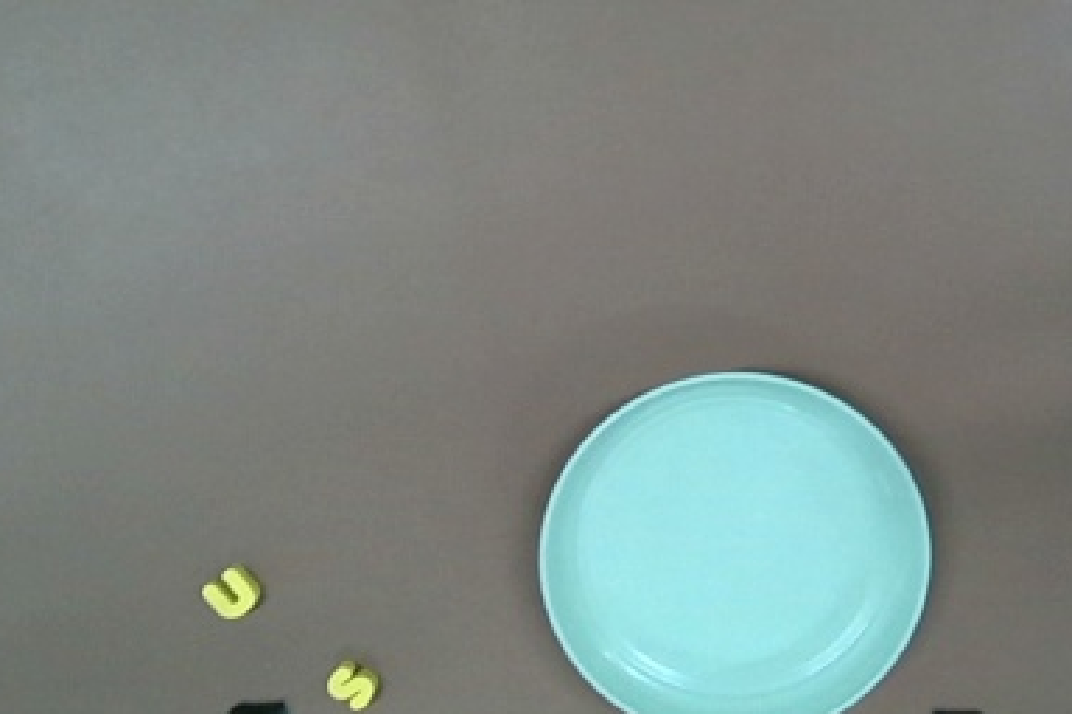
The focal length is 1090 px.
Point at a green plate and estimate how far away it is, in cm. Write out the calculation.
Location: (740, 555)
Endpoints: (538, 558), (933, 558)
Size in the image = 933 - 538 = 395 px
Real size ≈ 20.0 cm
Depth = focal length × real size / size in the image = 1090 × 20.0 / 395 = 55.2 cm
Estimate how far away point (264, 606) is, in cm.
57.8
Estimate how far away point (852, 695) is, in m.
0.559
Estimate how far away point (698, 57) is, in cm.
52.8
